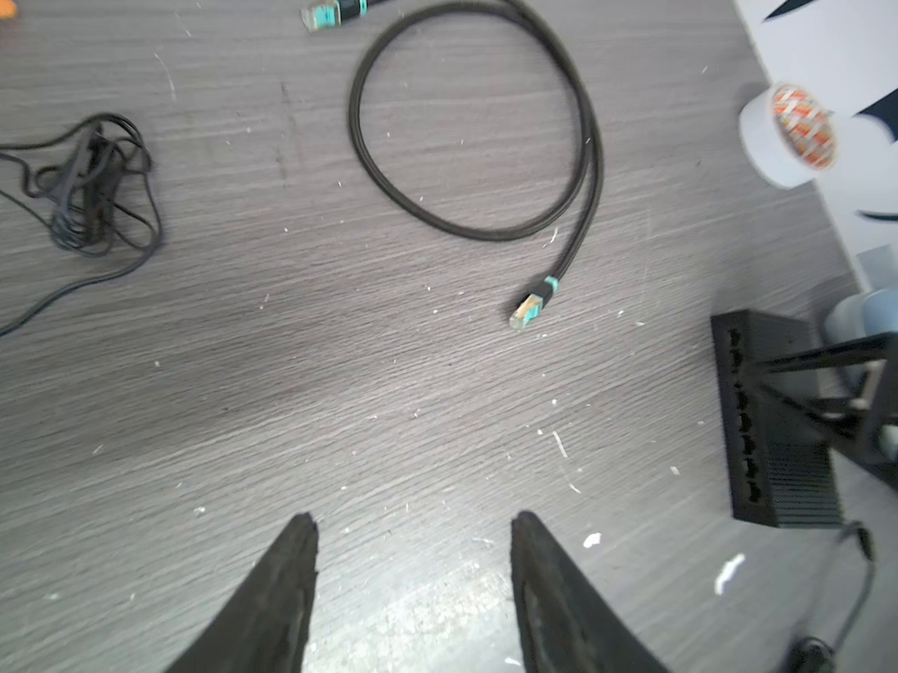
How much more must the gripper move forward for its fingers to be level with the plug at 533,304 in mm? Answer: About 160mm, forward only.
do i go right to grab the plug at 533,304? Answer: yes
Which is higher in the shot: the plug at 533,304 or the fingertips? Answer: The plug at 533,304 is higher in the shot.
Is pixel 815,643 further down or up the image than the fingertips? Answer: Pixel 815,643 is further down in the image.
